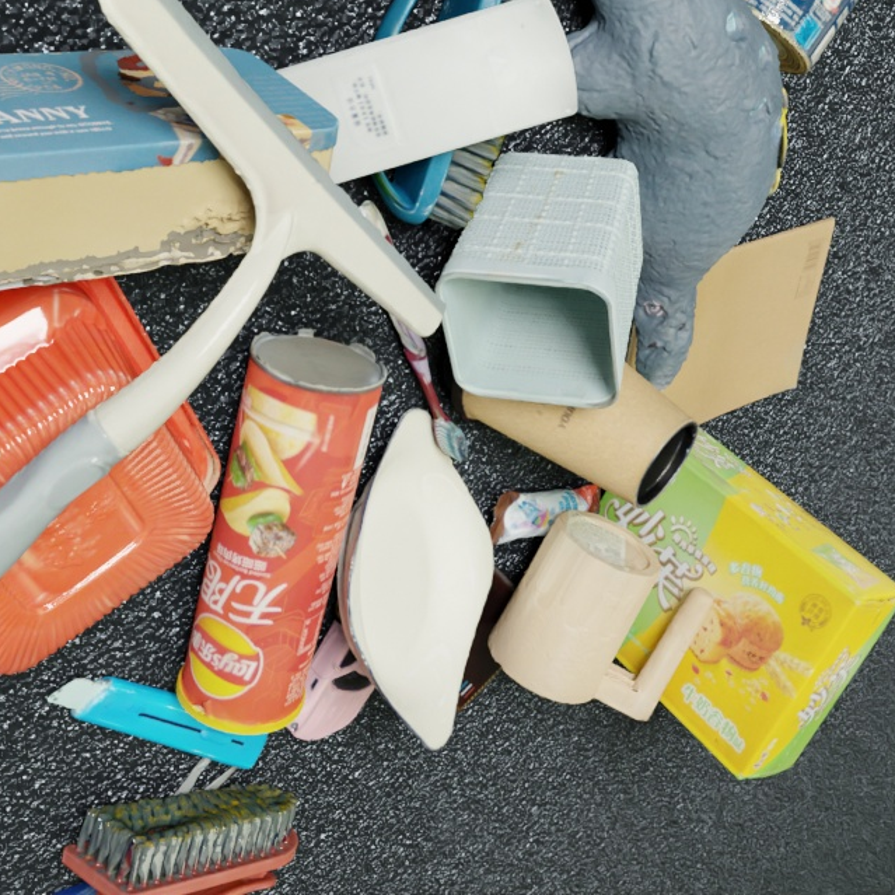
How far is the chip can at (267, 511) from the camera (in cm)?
68.1
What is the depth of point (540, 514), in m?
0.873
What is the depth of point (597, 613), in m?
0.827
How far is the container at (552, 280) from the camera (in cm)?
68.5
